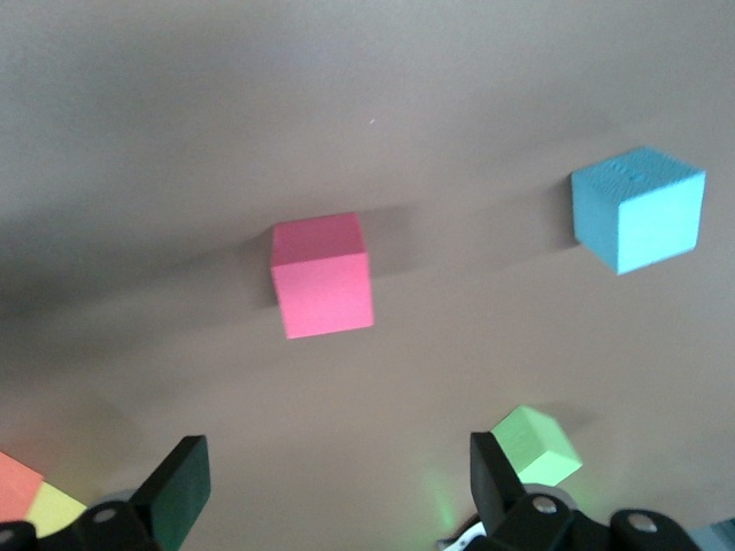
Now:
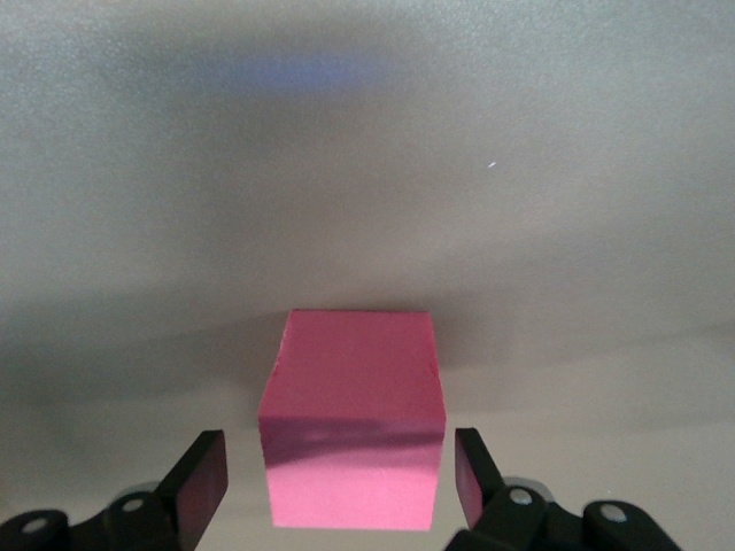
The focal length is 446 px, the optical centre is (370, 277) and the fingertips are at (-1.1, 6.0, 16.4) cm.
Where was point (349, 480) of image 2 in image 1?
[324, 298]
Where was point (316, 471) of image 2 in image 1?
[305, 295]
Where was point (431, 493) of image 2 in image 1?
[369, 298]
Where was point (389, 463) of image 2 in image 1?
[343, 283]
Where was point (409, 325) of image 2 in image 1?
[344, 219]
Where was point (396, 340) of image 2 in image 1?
[337, 227]
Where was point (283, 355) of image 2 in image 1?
[276, 243]
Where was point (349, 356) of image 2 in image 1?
[313, 237]
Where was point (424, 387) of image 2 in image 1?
[355, 242]
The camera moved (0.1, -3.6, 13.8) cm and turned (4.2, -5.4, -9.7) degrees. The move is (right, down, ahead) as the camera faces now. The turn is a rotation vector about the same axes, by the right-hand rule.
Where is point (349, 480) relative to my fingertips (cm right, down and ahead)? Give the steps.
Same point in image 1: (324, 298)
Lens distortion: small
Corrected for the turn = (324, 298) rotated by (-4.2, 5.4, 9.7) degrees = (360, 326)
Disparity in y = 326 - 480 = -154 px
Pixels from centre = 326 - 277 = 49 px
Depth = (focal length * move down - pixels from centre * move ahead) / disparity = (446 * (-3.6) - 49 * 13.8) / (-154) = (-1605.6 - 676.2) / (-154) = -2281.8 / (-154) = 14.8 cm
Right of the camera = (x - centre x) * depth / focal length = (349 - 370) * 14.8 / 446 = -0.7 cm
Down from the camera = (y - centre y) * depth / focal length = (480 - 277) * 14.8 / 446 = 6.7 cm
Offset = (right, down, depth) - fingertips = (-0.7, 6.7, 14.8) - (-1.1, 6.0, 16.4) = (0.4, 0.7, -1.6) cm
If I closed now, would that point be between the fingertips? yes
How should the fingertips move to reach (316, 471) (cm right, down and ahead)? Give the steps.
Same point in image 1: (305, 295)
Lens distortion: small
Corrected for the turn = (305, 295) rotated by (-4.2, 5.4, 9.7) degrees = (342, 320)
Disparity in y = 320 - 471 = -151 px
Pixels from centre = 320 - 277 = 43 px
Depth = (focal length * move down - pixels from centre * move ahead) / disparity = (446 * (-3.6) - 43 * 13.8) / (-151) = (-1605.6 - 593.4) / (-151) = -2199 / (-151) = 14.6 cm
Right of the camera = (x - centre x) * depth / focal length = (316 - 370) * 14.6 / 446 = -1.8 cm
Down from the camera = (y - centre y) * depth / focal length = (471 - 277) * 14.6 / 446 = 6.4 cm
Offset = (right, down, depth) - fingertips = (-1.8, 6.4, 14.6) - (-1.1, 6.0, 16.4) = (-0.7, 0.4, -1.8) cm
If I closed now, would that point be between the fingertips? yes
